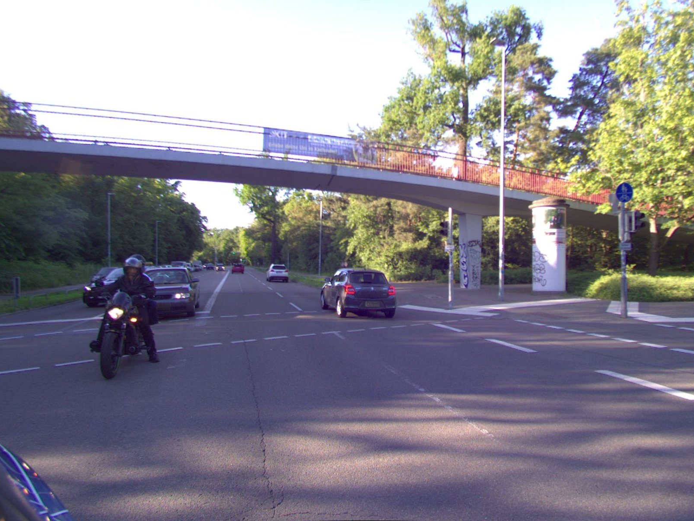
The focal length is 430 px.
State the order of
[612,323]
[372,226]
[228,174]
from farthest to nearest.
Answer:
[372,226]
[228,174]
[612,323]

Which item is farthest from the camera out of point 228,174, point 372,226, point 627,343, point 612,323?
point 372,226

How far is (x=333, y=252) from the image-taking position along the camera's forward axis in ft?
159

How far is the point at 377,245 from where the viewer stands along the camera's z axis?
3408cm

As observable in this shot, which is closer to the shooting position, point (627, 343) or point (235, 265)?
point (627, 343)

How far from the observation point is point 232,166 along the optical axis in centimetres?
1804

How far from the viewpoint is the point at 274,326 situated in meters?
10.2

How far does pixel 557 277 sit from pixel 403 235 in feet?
54.2

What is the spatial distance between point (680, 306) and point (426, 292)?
935 cm

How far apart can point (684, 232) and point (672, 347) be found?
77.0 ft

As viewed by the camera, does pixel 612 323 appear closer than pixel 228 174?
Yes

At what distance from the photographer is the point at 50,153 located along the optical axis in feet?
53.4

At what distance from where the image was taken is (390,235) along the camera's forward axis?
33464 millimetres

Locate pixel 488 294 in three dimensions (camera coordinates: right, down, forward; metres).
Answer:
(6.11, 1.43, 18.40)

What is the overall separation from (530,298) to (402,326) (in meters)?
8.60

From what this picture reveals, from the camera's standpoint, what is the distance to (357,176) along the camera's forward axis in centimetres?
1932

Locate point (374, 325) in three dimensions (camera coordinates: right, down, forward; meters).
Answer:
(0.70, 1.57, 10.72)

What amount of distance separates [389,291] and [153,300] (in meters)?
5.97

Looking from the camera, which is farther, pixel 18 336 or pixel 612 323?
pixel 612 323

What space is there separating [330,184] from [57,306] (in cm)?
1187

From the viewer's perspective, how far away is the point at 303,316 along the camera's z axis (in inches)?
489

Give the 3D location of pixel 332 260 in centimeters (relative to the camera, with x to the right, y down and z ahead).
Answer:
(-171, -2, 5014)

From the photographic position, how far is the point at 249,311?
13.5 m
